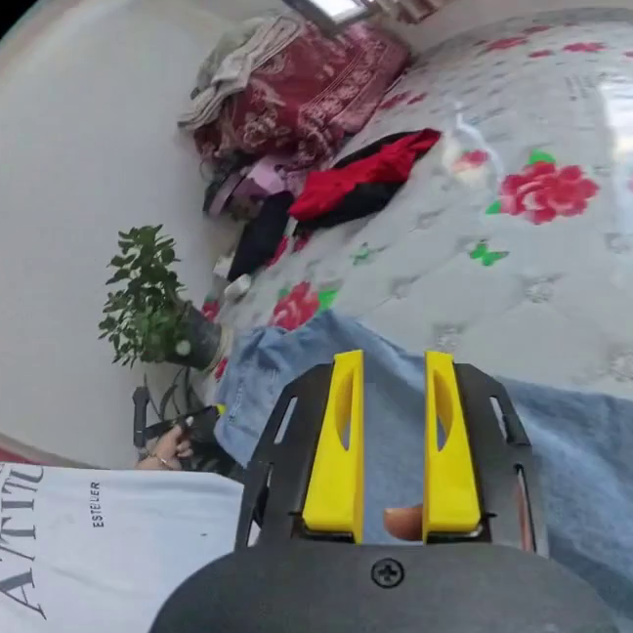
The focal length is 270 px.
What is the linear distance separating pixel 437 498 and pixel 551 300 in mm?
260

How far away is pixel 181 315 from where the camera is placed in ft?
2.420

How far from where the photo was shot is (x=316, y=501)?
5.9cm

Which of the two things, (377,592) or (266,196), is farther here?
(266,196)

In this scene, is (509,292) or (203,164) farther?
(203,164)

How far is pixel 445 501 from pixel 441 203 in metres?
0.448

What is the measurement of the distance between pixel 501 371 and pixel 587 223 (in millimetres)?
205

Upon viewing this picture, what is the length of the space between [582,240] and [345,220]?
1.548 ft

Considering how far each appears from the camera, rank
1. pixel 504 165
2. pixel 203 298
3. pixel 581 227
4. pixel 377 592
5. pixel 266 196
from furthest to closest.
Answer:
pixel 203 298
pixel 266 196
pixel 504 165
pixel 581 227
pixel 377 592

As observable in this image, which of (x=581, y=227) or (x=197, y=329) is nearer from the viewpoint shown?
(x=581, y=227)

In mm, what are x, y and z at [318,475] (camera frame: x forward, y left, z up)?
(65, 1, -42)

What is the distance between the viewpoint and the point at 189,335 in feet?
2.498

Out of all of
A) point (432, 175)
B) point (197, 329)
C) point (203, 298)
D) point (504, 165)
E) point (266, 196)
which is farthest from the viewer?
point (203, 298)

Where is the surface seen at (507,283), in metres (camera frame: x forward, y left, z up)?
(0.252, -0.204, 0.043)

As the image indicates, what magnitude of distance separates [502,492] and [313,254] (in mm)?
632

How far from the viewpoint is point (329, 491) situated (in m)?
0.061

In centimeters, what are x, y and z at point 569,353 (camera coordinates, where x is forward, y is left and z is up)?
(17.2, -22.0, -2.4)

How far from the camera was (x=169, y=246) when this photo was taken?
0.736 m

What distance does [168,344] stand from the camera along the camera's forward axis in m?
0.688

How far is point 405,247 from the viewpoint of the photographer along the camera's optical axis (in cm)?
41.1

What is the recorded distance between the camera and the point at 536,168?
0.283 metres

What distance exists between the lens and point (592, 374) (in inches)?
5.81

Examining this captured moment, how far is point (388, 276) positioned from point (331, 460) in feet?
1.215
